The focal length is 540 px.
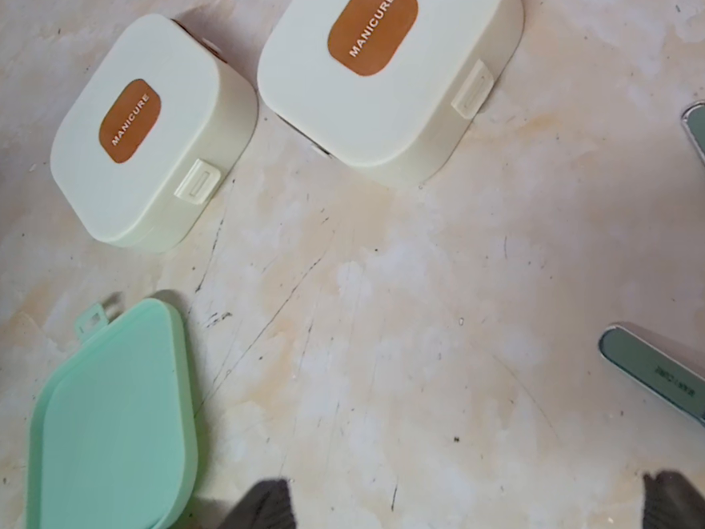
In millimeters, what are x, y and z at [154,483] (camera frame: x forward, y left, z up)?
(279, 87, -93)

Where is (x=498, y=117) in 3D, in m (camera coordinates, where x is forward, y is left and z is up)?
(0.226, -0.065, 0.061)

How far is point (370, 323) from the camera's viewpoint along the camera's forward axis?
0.791 feet

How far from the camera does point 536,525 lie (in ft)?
0.61

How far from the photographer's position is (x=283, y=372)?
0.26 metres

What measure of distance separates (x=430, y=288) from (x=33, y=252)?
292 mm

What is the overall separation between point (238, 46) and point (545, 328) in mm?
244

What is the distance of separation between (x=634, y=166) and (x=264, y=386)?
18.7cm

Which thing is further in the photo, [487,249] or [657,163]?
[487,249]

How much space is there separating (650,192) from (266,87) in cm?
18.4

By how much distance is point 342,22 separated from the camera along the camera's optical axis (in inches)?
9.92

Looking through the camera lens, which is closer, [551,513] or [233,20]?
[551,513]

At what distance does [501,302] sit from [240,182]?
0.535 ft

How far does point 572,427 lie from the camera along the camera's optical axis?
184 millimetres

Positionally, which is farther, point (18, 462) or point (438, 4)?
point (18, 462)

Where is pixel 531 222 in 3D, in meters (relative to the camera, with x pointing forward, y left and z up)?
(0.208, -0.073, 0.016)

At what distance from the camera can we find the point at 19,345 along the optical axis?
38.0 centimetres

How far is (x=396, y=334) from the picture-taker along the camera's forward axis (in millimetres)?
233

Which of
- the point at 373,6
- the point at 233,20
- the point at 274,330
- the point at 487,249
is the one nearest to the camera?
the point at 487,249

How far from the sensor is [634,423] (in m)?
0.17

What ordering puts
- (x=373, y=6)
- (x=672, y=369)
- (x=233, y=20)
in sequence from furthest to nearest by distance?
1. (x=233, y=20)
2. (x=373, y=6)
3. (x=672, y=369)

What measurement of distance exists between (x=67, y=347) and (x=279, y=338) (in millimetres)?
155

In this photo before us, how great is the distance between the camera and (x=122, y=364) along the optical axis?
1.044ft
